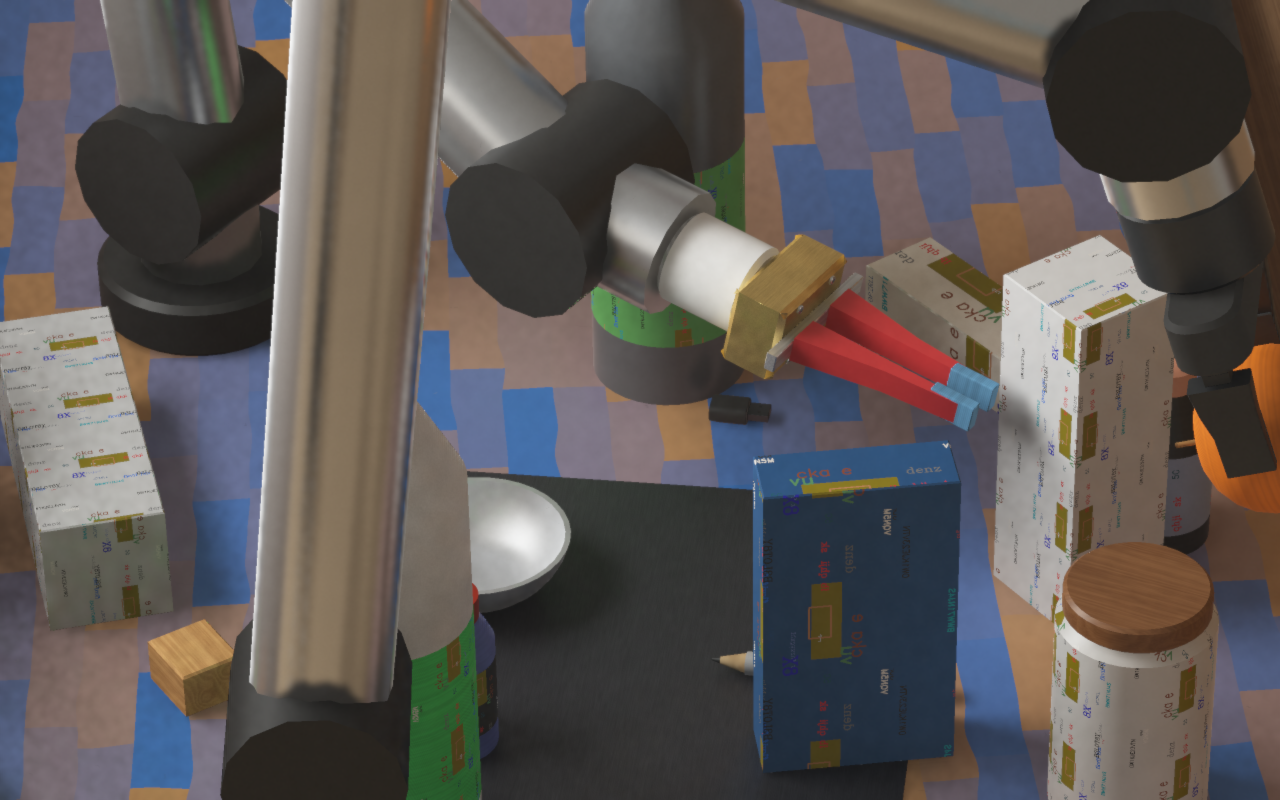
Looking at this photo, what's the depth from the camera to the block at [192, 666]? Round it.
approximately 2.6 metres
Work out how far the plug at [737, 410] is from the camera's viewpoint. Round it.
approximately 2.8 metres
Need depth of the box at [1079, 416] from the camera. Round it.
approximately 2.5 metres
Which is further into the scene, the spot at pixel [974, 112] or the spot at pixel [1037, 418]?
the spot at pixel [974, 112]
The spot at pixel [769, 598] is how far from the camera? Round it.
approximately 2.5 metres
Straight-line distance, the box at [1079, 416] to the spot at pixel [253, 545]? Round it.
approximately 0.5 metres
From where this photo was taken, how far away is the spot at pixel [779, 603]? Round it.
approximately 2.5 metres
